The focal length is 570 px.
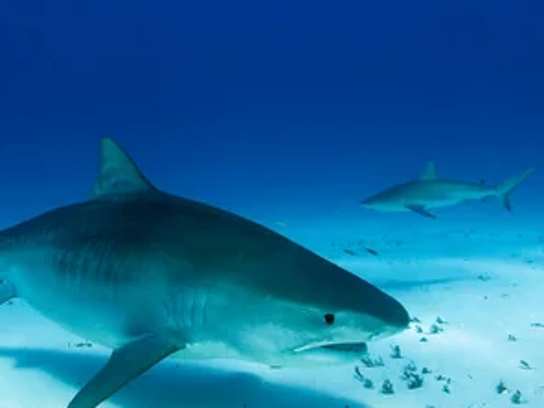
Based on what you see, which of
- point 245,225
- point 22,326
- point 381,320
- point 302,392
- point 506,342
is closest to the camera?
point 381,320

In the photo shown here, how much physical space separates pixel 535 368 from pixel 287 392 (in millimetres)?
2760

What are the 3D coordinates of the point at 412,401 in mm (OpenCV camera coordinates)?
(1283, 1816, 5169)

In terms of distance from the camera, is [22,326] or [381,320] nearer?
[381,320]

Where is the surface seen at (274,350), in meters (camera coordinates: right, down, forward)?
(0.02, 0.98, 3.73)

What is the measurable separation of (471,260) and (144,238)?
12507 mm

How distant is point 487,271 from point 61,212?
10.4 meters

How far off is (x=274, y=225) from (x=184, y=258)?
63.7 ft

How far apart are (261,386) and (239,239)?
77.6 inches

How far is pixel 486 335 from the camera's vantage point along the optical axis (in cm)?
746

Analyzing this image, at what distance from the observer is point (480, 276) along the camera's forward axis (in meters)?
12.2

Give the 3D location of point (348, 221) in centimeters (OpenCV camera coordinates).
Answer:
(458, 111, 3463)

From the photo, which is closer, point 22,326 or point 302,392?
point 302,392

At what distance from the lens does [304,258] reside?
162 inches

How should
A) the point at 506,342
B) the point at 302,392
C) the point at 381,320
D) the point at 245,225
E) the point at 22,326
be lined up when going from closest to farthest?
the point at 381,320 → the point at 245,225 → the point at 302,392 → the point at 506,342 → the point at 22,326

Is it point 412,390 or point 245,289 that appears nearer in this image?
point 245,289

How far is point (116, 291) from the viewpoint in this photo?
450 cm

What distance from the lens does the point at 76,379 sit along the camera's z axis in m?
5.79

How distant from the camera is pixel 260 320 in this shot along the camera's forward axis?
12.2ft

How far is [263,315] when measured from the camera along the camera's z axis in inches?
146

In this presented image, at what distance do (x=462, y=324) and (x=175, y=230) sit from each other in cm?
521

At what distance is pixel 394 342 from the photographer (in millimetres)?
7156

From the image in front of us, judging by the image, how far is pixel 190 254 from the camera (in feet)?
13.7
